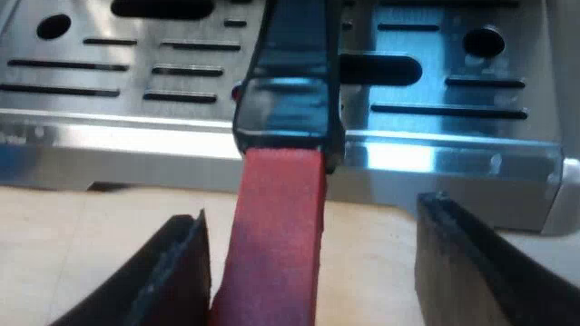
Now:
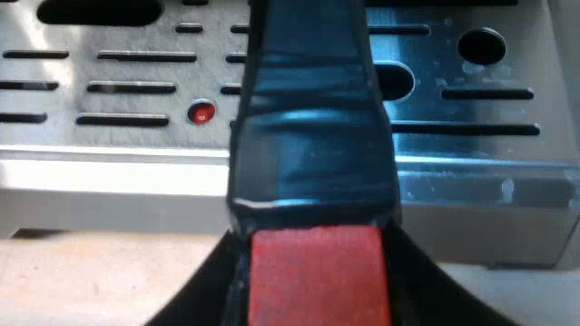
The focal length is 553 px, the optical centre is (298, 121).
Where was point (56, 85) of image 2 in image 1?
[127, 67]
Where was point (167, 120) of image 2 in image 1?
[215, 98]
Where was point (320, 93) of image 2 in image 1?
moved
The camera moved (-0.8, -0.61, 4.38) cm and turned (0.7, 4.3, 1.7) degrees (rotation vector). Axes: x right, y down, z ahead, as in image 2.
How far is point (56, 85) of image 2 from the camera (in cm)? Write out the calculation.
Match in image 1: (127, 67)
Lens distortion: small
Corrected for the turn = (127, 67) rotated by (-0.7, -4.3, -1.7) degrees = (79, 78)
Shift in x = 79 - 56 = 23 px
Pixels from centre = 79 - 298 = -219 px
Depth = (focal length * move right - pixels from centre * move ahead) / shift = (553 * (-0.8) - (-219) * 4.38) / 23 = (-442.4 - (-959.22)) / 23 = 516.82 / 23 = 22.5 cm
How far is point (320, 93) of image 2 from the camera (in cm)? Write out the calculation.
Match in image 1: it moved, so can't triangulate
Depth: about 10.0 cm
